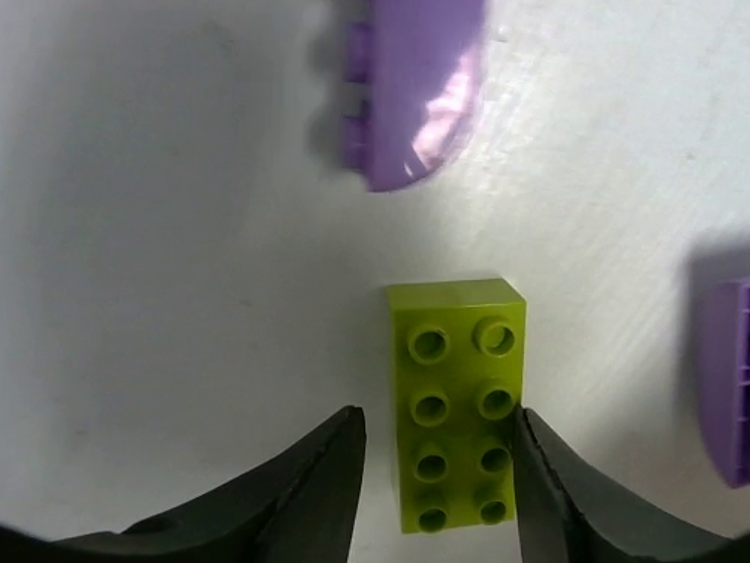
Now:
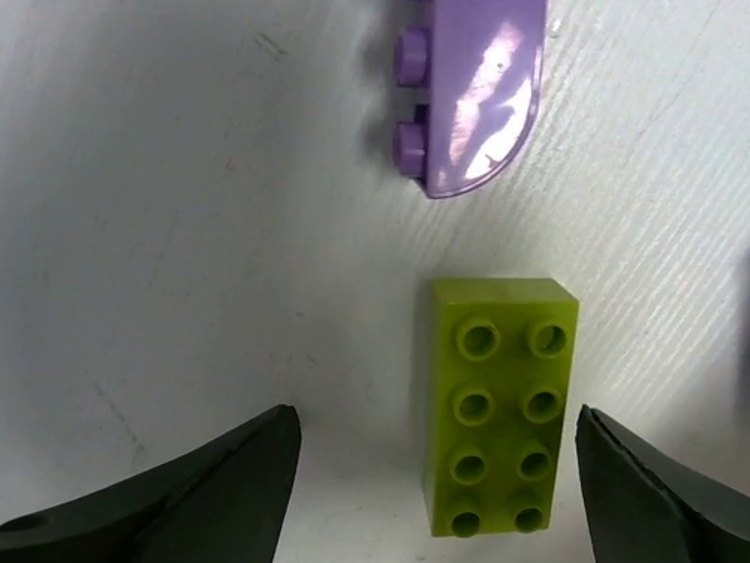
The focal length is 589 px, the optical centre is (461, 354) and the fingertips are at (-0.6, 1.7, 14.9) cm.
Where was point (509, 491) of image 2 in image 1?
[472, 486]
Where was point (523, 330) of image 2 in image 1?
[473, 332]
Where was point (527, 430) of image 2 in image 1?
[484, 427]
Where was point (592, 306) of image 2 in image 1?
[539, 305]
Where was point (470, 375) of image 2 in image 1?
[424, 378]
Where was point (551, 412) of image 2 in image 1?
[506, 409]
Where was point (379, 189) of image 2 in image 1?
[327, 183]
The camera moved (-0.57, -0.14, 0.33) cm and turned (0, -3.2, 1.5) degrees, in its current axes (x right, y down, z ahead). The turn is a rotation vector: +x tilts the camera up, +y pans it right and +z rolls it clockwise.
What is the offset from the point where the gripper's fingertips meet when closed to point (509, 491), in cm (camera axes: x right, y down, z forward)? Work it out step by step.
In image 1: (472, 486)
Lens distortion: small
Corrected for the turn = (472, 486) rotated by (0, 3.2, -1.5) degrees = (508, 486)
Disparity in y = 486 − 491 = -5 px, too small to triangulate
Estimated depth ≈ 14.7 cm
Right of the camera = (x − centre x) × depth ÷ focal length = (509 − 461) × 14.7 ÷ 589 = 1.2 cm
Down from the camera = (y − centre y) × depth ÷ focal length = (491 − 354) × 14.7 ÷ 589 = 3.4 cm
Offset = (right, down, depth) − fingertips = (1.2, 3.4, 14.7) − (-0.6, 1.7, 14.9) = (1.8, 1.7, -0.2) cm
Between the fingers? yes
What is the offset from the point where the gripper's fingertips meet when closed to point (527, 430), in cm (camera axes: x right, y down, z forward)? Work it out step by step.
In image 1: (484, 427)
Lens distortion: small
Corrected for the turn = (484, 427) rotated by (0, 3.2, -1.5) degrees = (519, 426)
Disparity in x = 519 − 527 = -8 px, too small to triangulate
Estimated depth ≈ 14.0 cm
Right of the camera = (x − centre x) × depth ÷ focal length = (527 − 461) × 14.0 ÷ 589 = 1.6 cm
Down from the camera = (y − centre y) × depth ÷ focal length = (430 − 354) × 14.0 ÷ 589 = 1.8 cm
Offset = (right, down, depth) − fingertips = (1.6, 1.8, 14.0) − (-0.6, 1.7, 14.9) = (2.2, 0.1, -0.9) cm
Between the fingers? maybe
